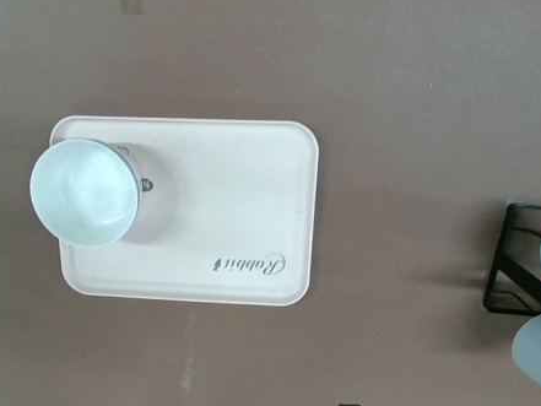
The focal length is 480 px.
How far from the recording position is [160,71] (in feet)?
1.715

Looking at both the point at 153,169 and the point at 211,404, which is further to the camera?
the point at 211,404

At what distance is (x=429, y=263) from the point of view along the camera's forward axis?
0.573m

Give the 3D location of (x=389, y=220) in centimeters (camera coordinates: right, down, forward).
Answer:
(13.6, 2.1, 56.0)

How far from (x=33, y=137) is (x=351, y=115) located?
36.5cm

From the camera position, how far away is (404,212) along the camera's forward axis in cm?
55.8

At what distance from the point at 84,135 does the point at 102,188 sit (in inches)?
2.53

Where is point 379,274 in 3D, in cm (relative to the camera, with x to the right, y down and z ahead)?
(12.9, 8.6, 57.6)

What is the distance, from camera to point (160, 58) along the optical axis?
0.519m

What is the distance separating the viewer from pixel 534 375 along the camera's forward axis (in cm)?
48.3

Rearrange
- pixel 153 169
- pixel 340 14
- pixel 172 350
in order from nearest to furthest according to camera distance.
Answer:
pixel 340 14, pixel 153 169, pixel 172 350

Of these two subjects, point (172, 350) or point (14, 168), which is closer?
point (14, 168)

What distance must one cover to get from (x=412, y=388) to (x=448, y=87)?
37.0 cm

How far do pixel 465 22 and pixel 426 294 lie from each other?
30.2 cm

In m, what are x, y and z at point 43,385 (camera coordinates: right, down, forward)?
(-0.318, 0.256, 0.623)

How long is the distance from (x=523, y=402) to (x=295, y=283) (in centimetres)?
33.5

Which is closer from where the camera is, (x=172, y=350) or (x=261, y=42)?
(x=261, y=42)

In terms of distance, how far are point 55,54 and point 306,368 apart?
1.584ft

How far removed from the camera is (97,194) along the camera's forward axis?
53.8cm

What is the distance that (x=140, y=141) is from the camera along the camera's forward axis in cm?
53.9

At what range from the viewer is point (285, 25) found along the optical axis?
511 mm

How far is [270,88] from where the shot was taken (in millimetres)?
526

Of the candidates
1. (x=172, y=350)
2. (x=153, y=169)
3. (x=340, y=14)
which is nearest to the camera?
(x=340, y=14)
